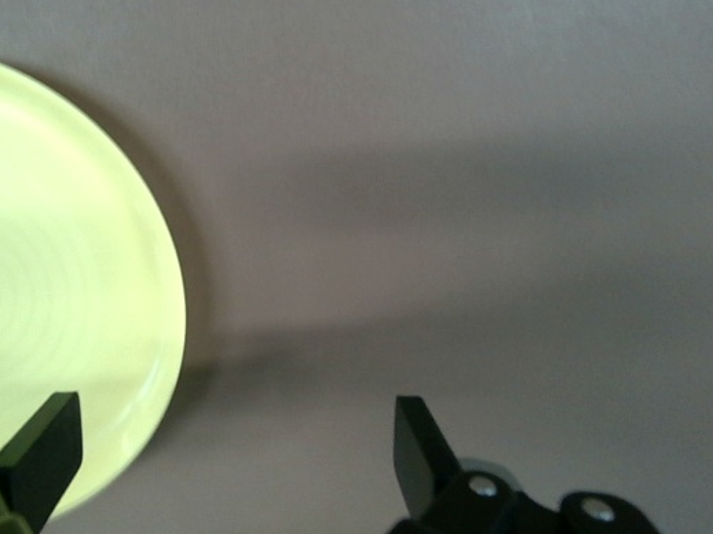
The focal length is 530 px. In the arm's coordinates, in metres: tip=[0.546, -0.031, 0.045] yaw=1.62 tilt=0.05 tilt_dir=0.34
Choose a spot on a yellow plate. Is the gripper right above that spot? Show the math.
Yellow plate: at (7, 271)
Spot straight below the gripper: (248, 343)
Error right in the image ≈ -0.092 m
Error up in the image ≈ 0.033 m
Image right, in the arm's axes = (cos(yaw), sin(yaw)) = (cos(1.62), sin(1.62)) = (-0.049, 0.999)
Image up, in the arm's axes = (-sin(yaw), cos(yaw)) = (-0.999, -0.049)
Move = error right × image right + error up × image up = -0.092 × (-0.049, 0.999) + 0.033 × (-0.999, -0.049) = (-0.028, -0.094) m
Target = tip + move = (0.546, -0.031) + (-0.028, -0.094) = (0.518, -0.125) m
Length of the move = √((-0.028)² + (-0.094)²) = 0.098 m
Lined up (within 0.02 m)? 0.098 ≥ 0.02, so no
